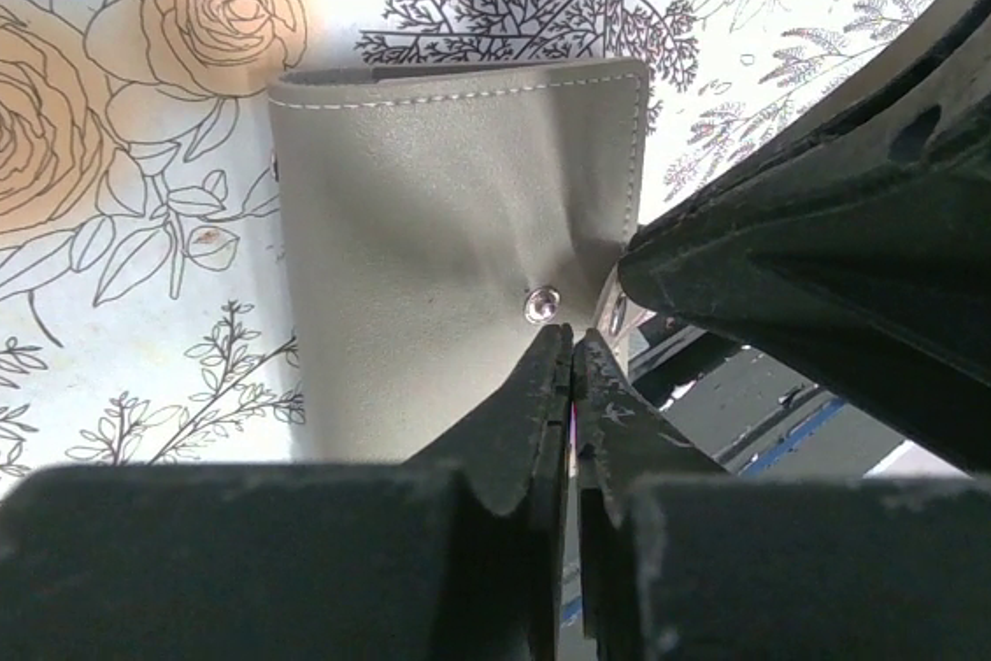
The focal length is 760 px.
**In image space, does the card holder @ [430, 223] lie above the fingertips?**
Yes

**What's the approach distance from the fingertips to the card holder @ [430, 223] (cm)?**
Approximately 1.4 cm

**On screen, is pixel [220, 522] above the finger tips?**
No

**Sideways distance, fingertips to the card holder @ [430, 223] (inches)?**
1.0 in to the left

